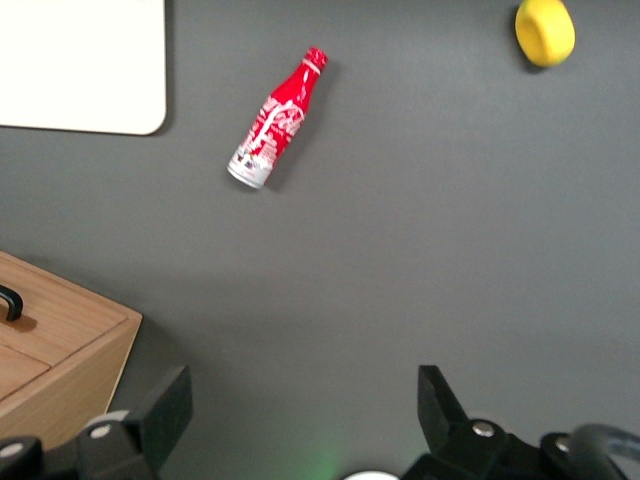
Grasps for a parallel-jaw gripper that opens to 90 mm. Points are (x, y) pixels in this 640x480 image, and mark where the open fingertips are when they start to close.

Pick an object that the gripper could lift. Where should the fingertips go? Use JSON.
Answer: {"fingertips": [[260, 103], [305, 134]]}

